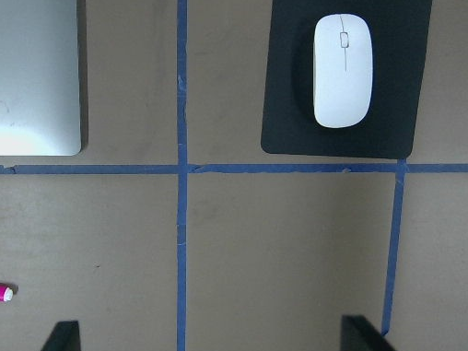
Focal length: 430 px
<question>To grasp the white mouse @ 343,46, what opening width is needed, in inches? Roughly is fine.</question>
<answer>2 in.</answer>
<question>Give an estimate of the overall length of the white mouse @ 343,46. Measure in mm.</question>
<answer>111 mm.</answer>
